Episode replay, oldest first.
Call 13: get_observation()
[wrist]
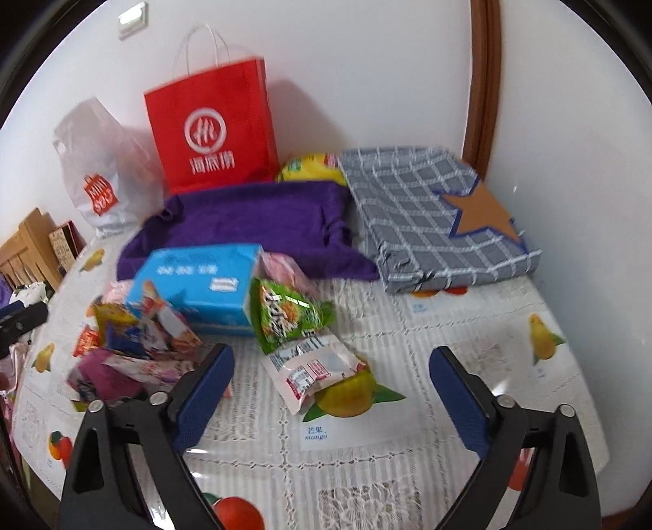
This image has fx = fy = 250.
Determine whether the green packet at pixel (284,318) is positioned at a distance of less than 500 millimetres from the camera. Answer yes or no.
Yes
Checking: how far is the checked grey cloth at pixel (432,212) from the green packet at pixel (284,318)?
~284 millimetres
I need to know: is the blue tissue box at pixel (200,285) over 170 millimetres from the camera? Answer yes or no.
Yes
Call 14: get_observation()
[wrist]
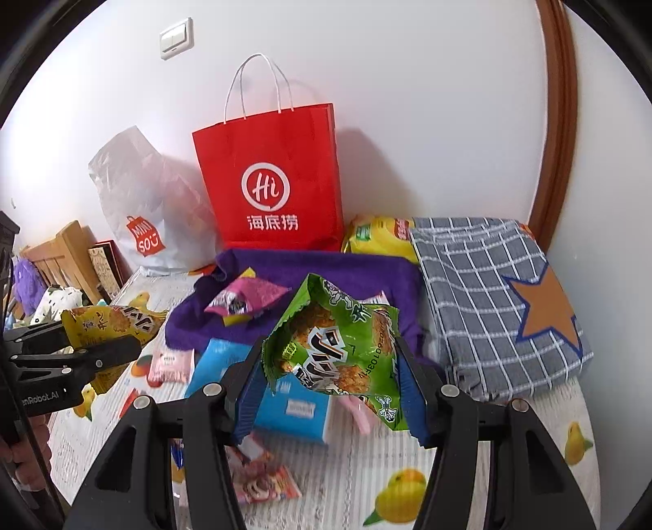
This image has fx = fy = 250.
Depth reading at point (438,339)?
~300 millimetres
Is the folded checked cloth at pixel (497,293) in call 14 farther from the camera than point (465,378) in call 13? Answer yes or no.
Yes
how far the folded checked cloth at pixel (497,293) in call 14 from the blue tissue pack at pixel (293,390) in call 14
~331 millimetres
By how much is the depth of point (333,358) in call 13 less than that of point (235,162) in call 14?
139 millimetres
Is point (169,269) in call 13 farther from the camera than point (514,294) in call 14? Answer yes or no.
No
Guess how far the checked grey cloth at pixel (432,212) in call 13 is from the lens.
~364 millimetres
